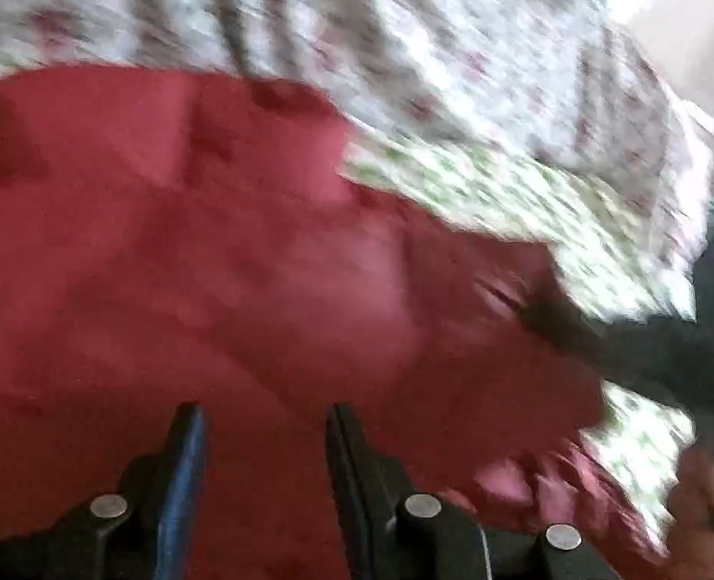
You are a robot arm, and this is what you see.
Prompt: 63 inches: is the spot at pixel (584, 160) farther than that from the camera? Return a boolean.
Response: False

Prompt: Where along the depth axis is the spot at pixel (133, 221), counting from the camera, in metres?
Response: 0.251 metres

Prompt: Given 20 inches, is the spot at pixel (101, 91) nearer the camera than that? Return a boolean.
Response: True

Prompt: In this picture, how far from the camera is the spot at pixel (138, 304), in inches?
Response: 8.7 inches

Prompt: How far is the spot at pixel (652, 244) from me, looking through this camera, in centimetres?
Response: 80.1 centimetres

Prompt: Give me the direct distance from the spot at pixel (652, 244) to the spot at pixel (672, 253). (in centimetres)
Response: 21.6 centimetres

